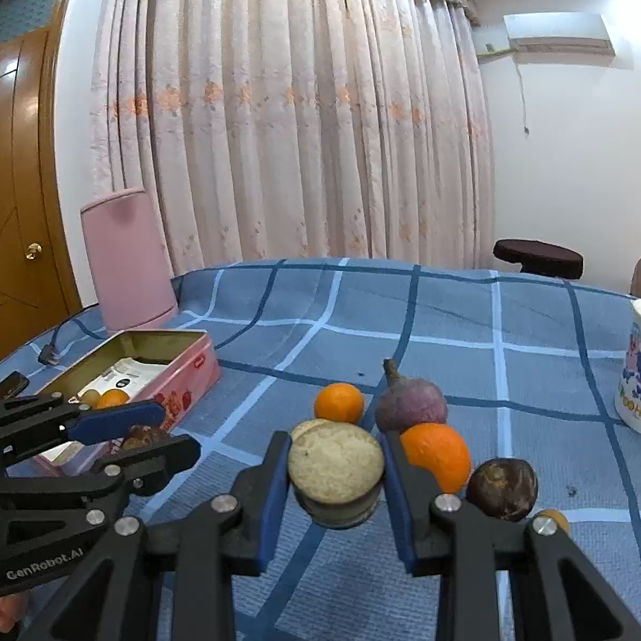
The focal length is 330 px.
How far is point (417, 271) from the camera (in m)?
0.408
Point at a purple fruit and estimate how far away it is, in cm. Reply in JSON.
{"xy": [410, 402], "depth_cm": 19.7}
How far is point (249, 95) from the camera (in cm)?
93.7
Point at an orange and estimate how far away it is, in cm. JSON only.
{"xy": [437, 448], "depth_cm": 16.3}
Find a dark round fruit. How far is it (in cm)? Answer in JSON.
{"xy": [502, 487], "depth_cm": 15.0}
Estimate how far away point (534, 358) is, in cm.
29.4
